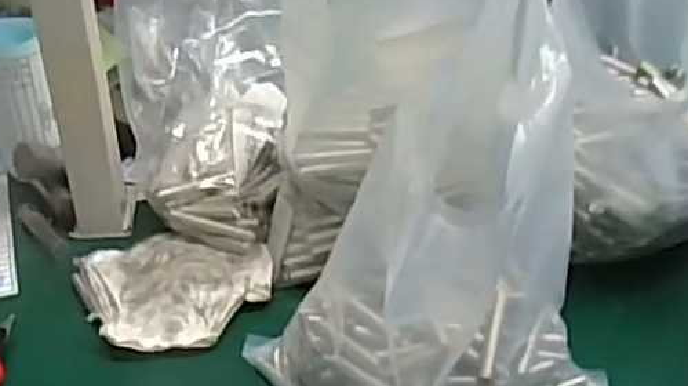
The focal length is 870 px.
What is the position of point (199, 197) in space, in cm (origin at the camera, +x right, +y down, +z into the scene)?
(-9.6, 0.3, 57.1)

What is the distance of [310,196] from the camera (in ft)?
1.766

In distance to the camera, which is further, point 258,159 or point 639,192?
point 258,159

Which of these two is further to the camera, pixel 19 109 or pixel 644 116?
pixel 19 109

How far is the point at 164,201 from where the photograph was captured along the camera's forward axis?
1.855 feet

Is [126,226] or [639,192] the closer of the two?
[639,192]

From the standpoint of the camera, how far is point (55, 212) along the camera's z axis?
591mm

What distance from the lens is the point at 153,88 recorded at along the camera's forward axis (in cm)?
59.8

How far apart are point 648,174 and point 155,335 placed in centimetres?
27.9

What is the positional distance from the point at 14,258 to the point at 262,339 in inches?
7.25

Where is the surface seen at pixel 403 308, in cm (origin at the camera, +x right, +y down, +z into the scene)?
(2.7, 5.4, 40.6)

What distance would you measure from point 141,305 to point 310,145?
0.138 m

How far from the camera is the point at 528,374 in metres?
0.414

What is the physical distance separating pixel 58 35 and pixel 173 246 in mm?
155

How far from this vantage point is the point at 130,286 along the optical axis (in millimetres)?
528

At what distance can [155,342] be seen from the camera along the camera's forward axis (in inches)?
18.79

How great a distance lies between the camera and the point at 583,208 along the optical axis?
20.09 inches

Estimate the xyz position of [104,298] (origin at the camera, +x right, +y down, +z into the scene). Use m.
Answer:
(-0.143, 0.063, 0.506)

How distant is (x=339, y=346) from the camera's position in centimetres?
40.1

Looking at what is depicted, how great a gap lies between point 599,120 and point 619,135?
0.54 inches

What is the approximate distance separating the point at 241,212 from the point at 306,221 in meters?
0.051
